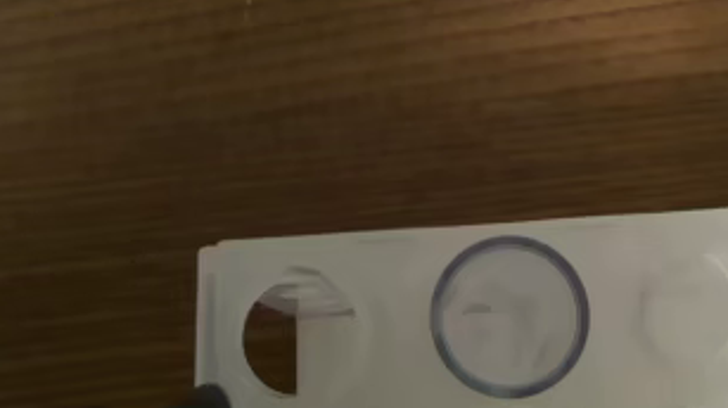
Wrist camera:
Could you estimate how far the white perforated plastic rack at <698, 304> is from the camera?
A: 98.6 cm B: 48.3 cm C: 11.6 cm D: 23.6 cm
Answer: C
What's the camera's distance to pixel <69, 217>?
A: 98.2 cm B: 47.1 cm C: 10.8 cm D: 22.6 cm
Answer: D
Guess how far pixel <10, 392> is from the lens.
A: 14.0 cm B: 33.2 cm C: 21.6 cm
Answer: C
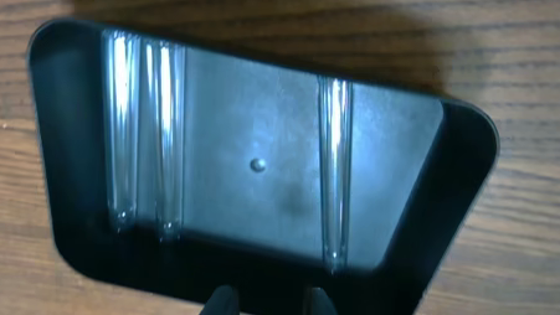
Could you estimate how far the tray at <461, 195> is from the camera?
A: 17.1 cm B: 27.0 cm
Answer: A
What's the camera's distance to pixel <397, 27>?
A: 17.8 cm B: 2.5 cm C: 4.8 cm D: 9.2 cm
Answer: A
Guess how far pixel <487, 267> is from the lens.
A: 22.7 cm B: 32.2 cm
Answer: A
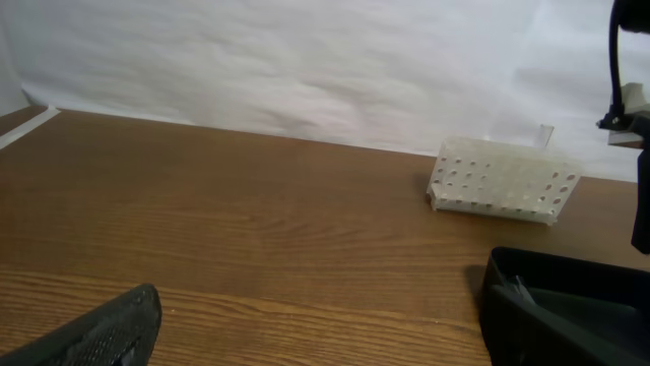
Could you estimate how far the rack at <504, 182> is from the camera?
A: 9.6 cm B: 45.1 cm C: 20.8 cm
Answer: B
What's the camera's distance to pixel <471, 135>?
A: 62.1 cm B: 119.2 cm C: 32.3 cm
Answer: A
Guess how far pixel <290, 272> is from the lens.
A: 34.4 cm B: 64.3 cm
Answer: A
